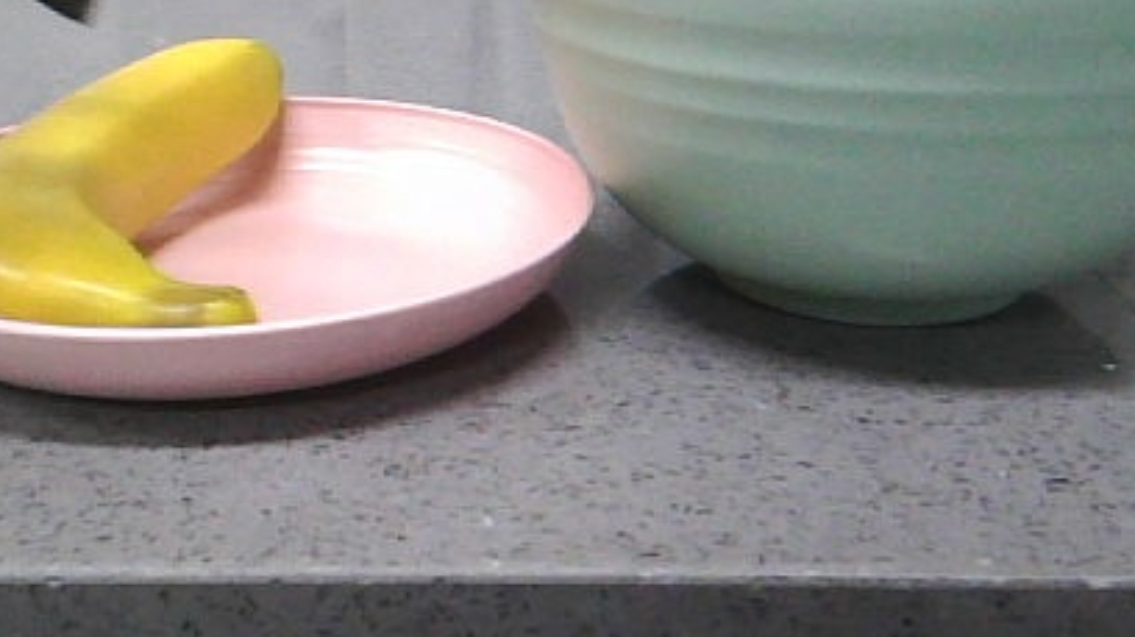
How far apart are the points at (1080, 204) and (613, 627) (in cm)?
14.0
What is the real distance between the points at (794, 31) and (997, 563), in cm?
11.2
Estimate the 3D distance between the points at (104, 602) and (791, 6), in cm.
17.7
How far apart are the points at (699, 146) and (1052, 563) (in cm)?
11.6
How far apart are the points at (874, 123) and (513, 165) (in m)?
0.160
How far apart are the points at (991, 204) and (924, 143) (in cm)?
2.2
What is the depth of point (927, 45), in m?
0.272
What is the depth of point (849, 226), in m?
0.301
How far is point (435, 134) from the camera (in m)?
0.445
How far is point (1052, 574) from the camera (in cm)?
25.1
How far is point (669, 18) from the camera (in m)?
0.292
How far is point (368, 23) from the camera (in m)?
0.843
